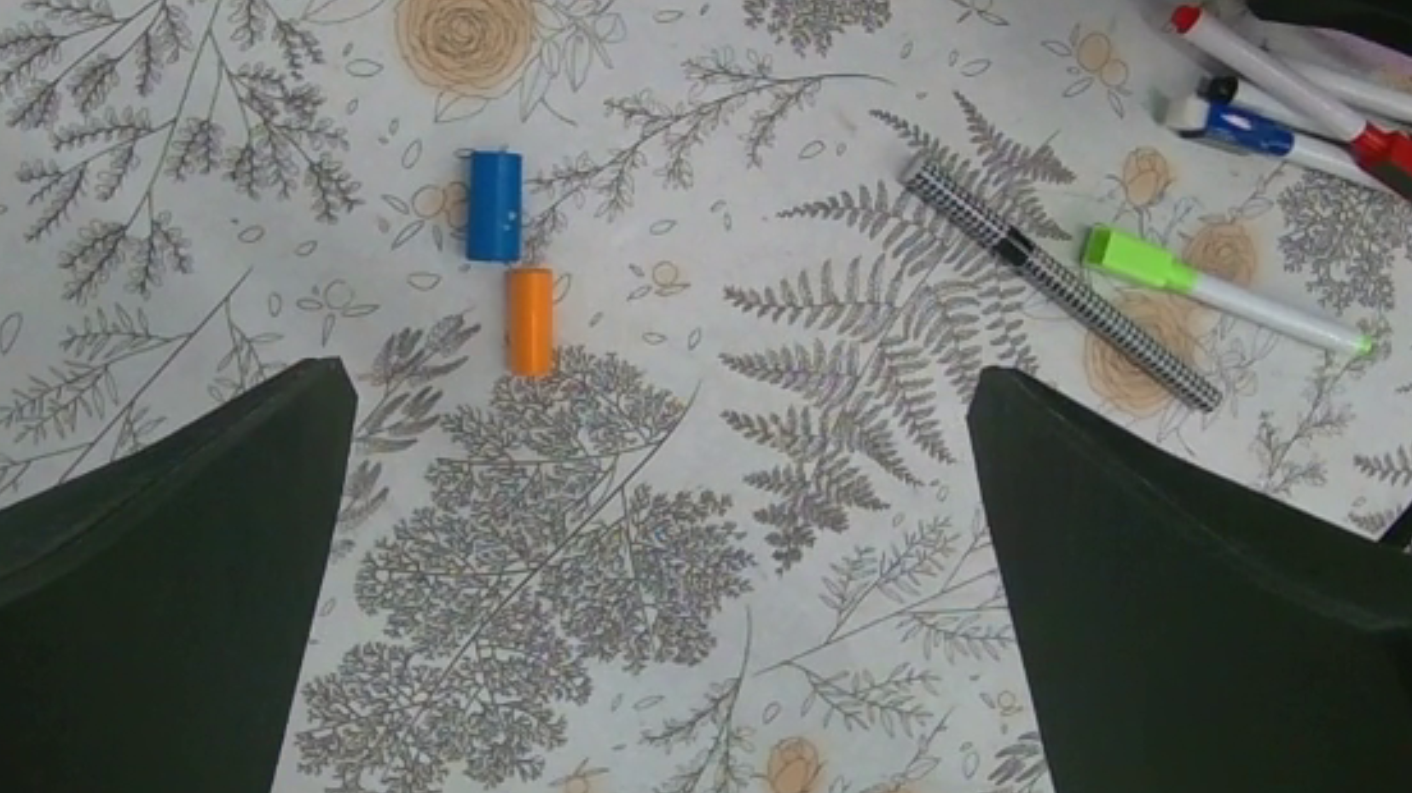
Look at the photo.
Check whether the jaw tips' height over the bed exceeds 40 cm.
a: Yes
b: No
b: No
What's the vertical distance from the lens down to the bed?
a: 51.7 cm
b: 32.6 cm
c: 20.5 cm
b: 32.6 cm
